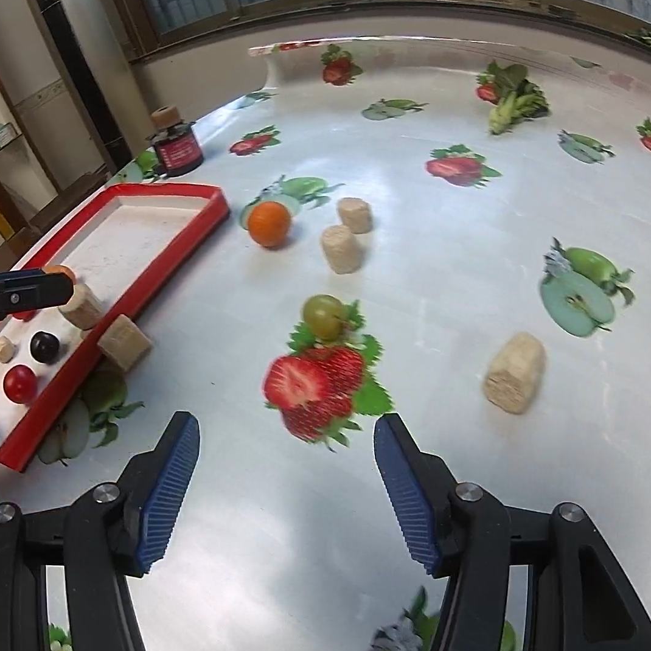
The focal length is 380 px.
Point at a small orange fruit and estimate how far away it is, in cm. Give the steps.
Position in the image: (269, 221)
Edge pixels: (258, 243), (278, 202)
Size in the image = √((278 - 258)² + (243 - 202)²) = 46 px
Real size ≈ 3.6 cm
Depth = focal length × real size / size in the image = 380 × 3.6 / 46 = 29.7 cm
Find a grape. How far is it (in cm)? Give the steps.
Position in the image: (323, 312)
Edge pixels: (323, 294), (323, 341)
Size in the image = 341 - 294 = 47 px
Real size ≈ 2.7 cm
Depth = focal length × real size / size in the image = 380 × 2.7 / 47 = 21.8 cm
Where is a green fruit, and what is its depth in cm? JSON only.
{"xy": [577, 303], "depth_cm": 19.2}
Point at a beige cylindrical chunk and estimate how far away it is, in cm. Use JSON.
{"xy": [516, 370], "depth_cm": 15.6}
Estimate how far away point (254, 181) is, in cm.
38.5
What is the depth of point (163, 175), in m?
0.471
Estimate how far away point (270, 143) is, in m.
0.443
